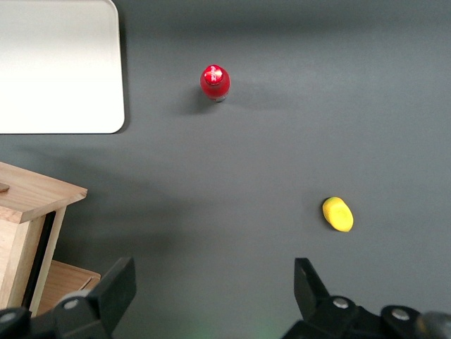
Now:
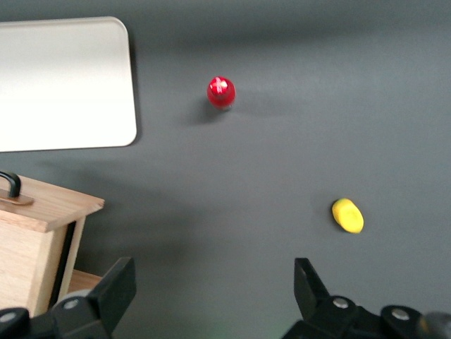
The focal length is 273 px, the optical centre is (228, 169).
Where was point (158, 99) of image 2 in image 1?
[148, 85]
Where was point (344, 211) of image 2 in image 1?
[335, 209]
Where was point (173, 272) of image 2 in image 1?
[158, 266]
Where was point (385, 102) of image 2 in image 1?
[380, 100]
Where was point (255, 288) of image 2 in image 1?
[241, 284]
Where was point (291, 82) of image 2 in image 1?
[287, 76]
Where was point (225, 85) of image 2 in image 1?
[219, 74]
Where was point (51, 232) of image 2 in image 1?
[27, 223]
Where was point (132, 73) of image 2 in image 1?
[122, 56]
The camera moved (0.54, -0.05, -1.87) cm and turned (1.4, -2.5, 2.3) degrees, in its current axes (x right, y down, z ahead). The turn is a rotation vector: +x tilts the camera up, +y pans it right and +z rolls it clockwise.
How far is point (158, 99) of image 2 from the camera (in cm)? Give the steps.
Match in image 1: (148, 85)
Lens distortion: small
With the camera's turn undone = (148, 85) rotated by (-1.4, 2.5, -2.3) degrees = (158, 96)
Shift in y = 96 - 99 = -3 px, too small to triangulate
Depth ≈ 60.5 cm
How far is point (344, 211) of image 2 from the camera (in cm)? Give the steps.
Match in image 1: (335, 209)
Lens distortion: small
With the camera's turn undone = (335, 209) rotated by (-1.4, 2.5, -2.3) degrees = (351, 212)
Shift in x = 351 - 344 = 7 px, too small to triangulate
Depth ≈ 59.1 cm
